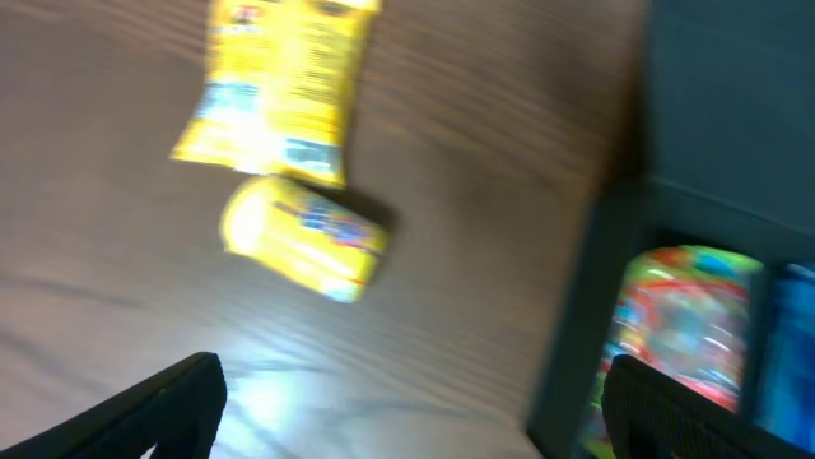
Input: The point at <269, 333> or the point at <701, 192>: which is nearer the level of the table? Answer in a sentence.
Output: The one that's lower is the point at <269, 333>.
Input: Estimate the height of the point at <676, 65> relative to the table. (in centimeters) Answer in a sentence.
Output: Measured up from the table, the point at <676, 65> is at 2.6 cm.
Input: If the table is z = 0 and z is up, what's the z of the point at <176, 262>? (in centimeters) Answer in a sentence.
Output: The point at <176, 262> is 0.0 cm above the table.
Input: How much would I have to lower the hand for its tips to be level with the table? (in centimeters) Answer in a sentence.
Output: The fingertips are 21.5 cm off the table.
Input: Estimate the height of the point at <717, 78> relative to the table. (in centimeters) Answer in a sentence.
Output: Measured up from the table, the point at <717, 78> is at 2.7 cm.
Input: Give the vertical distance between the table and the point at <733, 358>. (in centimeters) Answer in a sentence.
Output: Relative to the table, the height of the point at <733, 358> is 2.9 cm.
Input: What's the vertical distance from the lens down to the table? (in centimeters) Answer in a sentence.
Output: The lens's height over the table is 31.3 cm.
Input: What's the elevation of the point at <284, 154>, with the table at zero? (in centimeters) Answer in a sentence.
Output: Measured up from the table, the point at <284, 154> is at 2.9 cm.
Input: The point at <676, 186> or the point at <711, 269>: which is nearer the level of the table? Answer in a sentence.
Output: The one that's lower is the point at <711, 269>.
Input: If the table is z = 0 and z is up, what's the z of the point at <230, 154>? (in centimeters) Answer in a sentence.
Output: Measured up from the table, the point at <230, 154> is at 2.8 cm.
